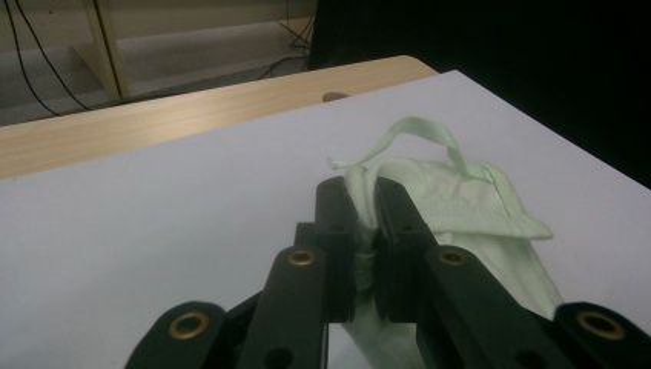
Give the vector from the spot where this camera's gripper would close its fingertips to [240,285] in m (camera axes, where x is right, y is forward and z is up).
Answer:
(-0.070, 0.120, -0.063)

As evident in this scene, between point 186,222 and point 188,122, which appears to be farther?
point 188,122

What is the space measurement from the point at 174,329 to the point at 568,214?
428 mm

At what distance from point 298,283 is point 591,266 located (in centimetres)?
37.0

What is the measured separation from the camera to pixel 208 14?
1347 mm

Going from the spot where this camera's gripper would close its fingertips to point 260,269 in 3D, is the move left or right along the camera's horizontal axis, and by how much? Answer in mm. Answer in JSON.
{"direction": "left", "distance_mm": 58}

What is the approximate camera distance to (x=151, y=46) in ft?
5.47

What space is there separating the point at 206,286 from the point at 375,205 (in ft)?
0.58

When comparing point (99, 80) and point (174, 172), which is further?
point (99, 80)

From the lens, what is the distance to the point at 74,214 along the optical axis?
0.801 feet

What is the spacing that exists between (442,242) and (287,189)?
0.22 metres

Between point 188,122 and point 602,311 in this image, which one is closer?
point 602,311

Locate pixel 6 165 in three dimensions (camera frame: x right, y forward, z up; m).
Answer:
(-0.275, 0.285, 0.017)

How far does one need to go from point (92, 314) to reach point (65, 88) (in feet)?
4.84

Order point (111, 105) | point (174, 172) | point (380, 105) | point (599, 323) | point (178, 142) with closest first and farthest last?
point (599, 323), point (174, 172), point (178, 142), point (380, 105), point (111, 105)

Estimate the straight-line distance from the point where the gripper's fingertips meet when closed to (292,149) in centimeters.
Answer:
23.9

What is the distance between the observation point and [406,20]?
113.8 centimetres

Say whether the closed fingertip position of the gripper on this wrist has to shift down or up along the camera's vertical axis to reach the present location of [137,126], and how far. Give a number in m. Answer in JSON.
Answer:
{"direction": "up", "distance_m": 0.069}

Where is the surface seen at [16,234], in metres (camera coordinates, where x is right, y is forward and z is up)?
(-0.211, 0.225, -0.034)

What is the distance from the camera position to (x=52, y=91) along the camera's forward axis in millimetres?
1284

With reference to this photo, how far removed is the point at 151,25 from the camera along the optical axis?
1247mm

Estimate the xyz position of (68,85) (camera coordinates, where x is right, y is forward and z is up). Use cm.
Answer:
(-103.6, 132.7, 39.9)

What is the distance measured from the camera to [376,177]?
0.357 ft

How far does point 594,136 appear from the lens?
2.359 ft

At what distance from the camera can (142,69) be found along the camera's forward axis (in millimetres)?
1523

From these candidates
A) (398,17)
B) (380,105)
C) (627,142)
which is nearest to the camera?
(380,105)

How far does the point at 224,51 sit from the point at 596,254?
6.092ft
